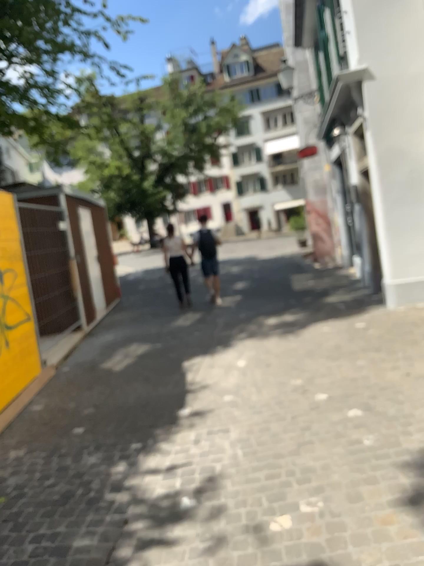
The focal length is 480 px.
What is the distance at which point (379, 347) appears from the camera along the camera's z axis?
4.49m

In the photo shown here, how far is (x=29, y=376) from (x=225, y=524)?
3282 mm

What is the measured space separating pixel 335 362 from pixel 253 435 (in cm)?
141

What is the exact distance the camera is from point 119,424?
12.8 ft

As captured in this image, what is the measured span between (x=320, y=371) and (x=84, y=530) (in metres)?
2.38

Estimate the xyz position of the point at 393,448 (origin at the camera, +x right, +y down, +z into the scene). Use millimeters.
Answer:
(1004, 932, 2656)

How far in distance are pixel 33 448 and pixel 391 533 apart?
2.66m

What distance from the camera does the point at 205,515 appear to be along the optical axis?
245 cm

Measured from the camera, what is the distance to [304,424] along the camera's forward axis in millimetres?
3213

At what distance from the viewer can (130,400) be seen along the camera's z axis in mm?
4457

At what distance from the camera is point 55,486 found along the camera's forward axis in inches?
119

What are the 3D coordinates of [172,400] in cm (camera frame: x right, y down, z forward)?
(-37, 107, 430)

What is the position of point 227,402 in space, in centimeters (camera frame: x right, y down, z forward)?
(12, 101, 399)

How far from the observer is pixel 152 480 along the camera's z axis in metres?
2.92

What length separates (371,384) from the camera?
3635 mm

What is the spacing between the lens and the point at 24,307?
4.99 meters
